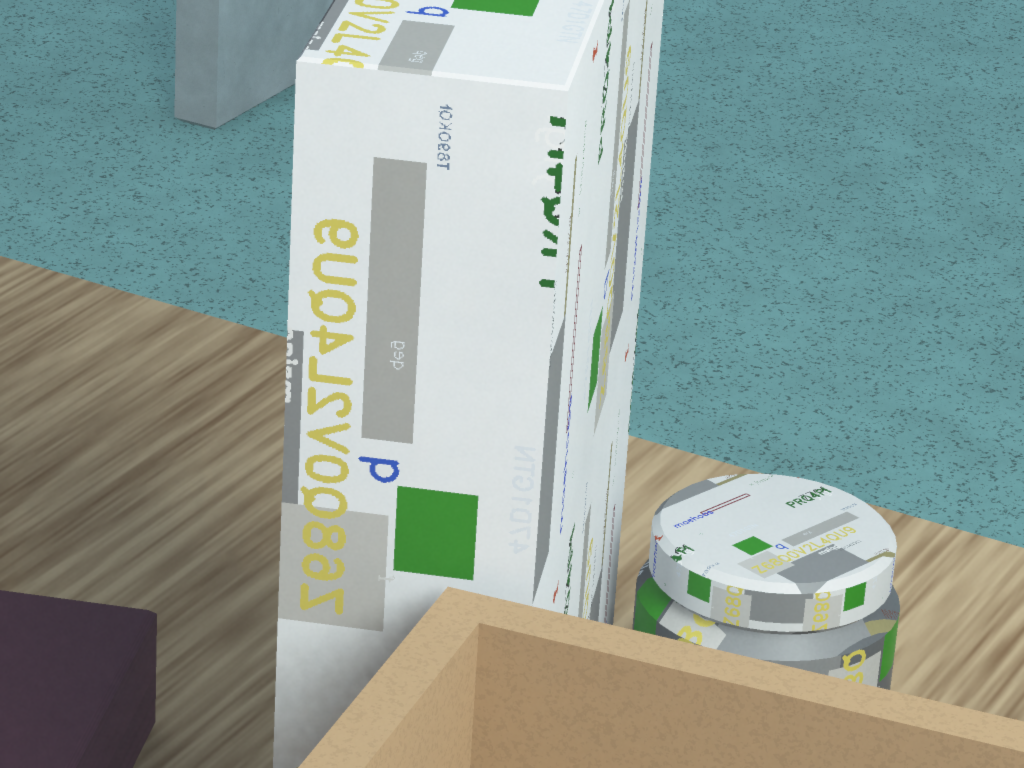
(1) At what distance from the camera does the point at (739, 632) appear in mm?
Solution: Approx. 891mm
(2) How far does the camera sit from the point at (206, 533) in mm?
Solution: Approx. 1095mm
(3) ok so the point at (700, 765) and the point at (625, 613), which one is further away from the camera in this shot
Solution: The point at (625, 613)
(4) How far is the point at (206, 533) from the point at (739, 632) in mm?
Solution: Approx. 256mm
(5) Tell me the distance from the viewpoint to the point at (697, 232). [mm]
Solution: Approx. 2862mm
(6) The point at (628, 513) — depth in mm?
Solution: Approx. 1124mm
